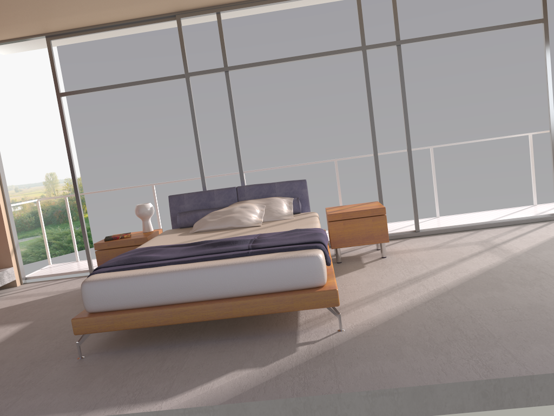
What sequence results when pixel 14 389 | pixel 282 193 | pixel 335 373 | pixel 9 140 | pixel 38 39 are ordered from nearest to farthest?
1. pixel 335 373
2. pixel 14 389
3. pixel 282 193
4. pixel 38 39
5. pixel 9 140

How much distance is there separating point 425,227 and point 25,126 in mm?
21531

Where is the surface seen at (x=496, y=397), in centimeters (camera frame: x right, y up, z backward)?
(115, -99, -251)

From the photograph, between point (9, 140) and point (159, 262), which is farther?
point (9, 140)

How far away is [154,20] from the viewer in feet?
19.6

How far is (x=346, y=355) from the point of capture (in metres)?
3.00

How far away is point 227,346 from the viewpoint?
3400mm

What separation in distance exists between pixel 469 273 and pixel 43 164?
22795 millimetres

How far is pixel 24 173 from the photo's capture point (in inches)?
878

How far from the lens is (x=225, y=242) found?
396 cm

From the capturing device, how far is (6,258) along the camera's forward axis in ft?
20.9

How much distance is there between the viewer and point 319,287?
11.3ft

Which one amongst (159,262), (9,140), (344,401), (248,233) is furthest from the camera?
(9,140)

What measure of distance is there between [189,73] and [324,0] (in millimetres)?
2020

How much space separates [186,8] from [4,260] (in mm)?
4043

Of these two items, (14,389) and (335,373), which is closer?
(335,373)

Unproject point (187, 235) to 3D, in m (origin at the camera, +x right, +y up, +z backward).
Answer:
(-0.94, -0.29, -5.05)

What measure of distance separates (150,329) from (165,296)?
670mm

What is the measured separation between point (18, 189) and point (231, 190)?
19950 millimetres

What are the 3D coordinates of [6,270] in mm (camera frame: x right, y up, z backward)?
(-3509, -811, -6229)

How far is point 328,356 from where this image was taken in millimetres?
3024

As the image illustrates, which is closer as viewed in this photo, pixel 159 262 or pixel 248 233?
pixel 159 262

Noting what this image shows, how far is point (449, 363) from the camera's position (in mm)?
2721
